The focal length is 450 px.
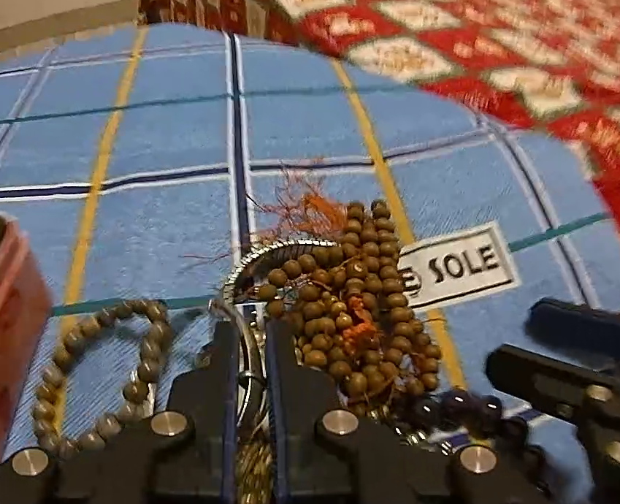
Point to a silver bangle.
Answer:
(280, 256)

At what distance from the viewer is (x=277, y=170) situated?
0.790 feet

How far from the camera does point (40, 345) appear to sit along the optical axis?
0.162 metres

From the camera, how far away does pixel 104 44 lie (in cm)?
32.9

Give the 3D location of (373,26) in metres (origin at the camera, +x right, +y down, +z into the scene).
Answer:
(0.076, -0.243, 0.445)

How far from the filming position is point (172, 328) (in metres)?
0.177

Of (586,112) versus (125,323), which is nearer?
(125,323)

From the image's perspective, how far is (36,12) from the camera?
1.601m

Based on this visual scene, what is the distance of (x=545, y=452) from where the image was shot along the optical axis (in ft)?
0.483

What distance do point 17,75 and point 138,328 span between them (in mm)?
269

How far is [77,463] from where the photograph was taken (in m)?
0.068

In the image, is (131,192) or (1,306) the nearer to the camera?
(1,306)

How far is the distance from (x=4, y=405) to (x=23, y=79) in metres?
0.275

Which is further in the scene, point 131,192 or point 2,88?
point 2,88

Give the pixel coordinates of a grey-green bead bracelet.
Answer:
(97,373)

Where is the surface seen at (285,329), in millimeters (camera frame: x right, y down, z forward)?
(-6, 21, 119)

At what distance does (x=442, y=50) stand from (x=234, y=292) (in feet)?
1.181

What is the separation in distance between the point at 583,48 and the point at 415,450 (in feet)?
2.260

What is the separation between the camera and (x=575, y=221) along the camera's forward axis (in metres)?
0.214
